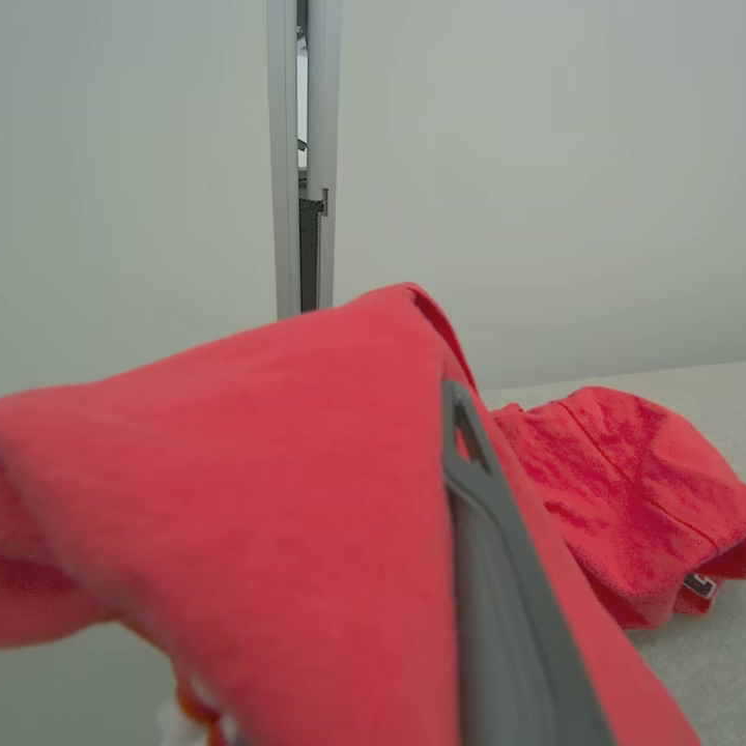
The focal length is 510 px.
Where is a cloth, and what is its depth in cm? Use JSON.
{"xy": [667, 526], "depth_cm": 22.3}
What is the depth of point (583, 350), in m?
0.93
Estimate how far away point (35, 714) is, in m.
0.52
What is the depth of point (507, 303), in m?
0.81
